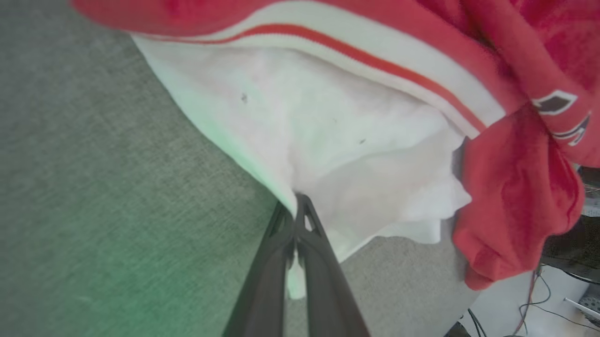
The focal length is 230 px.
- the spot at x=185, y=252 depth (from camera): 9.8 cm
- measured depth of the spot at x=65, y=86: 7.5 cm
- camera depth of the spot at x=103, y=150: 8.1 cm
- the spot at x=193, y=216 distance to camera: 9.7 cm
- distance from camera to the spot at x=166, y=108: 8.5 cm
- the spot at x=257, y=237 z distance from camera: 10.8 cm
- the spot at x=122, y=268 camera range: 9.0 cm
